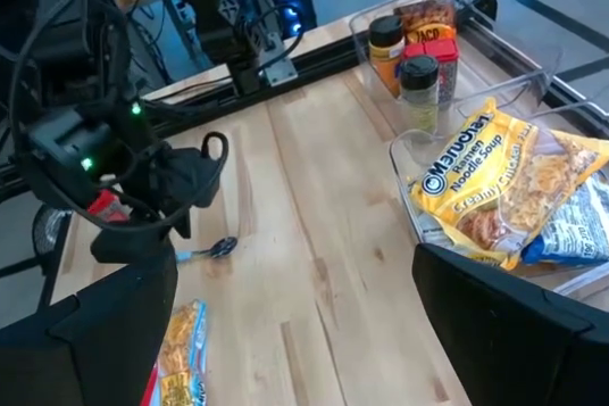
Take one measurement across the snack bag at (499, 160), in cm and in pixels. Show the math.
Physical size ≈ 10.5 cm
Opposite edges: (462, 127), (554, 209)
Apparent size = √((554 − 462)² + (209 − 127)²) = 123 px
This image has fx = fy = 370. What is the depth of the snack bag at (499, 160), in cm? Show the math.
Distance = focal length × physical size ÷ apparent size = 370 × 10.5 ÷ 123 = 31.6 cm
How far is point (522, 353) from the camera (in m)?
0.072
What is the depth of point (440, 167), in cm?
34.6
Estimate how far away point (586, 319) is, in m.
0.065
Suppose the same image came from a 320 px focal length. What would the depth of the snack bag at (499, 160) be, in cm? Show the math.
Distance = focal length × physical size ÷ apparent size = 320 × 10.5 ÷ 123 = 27.3 cm
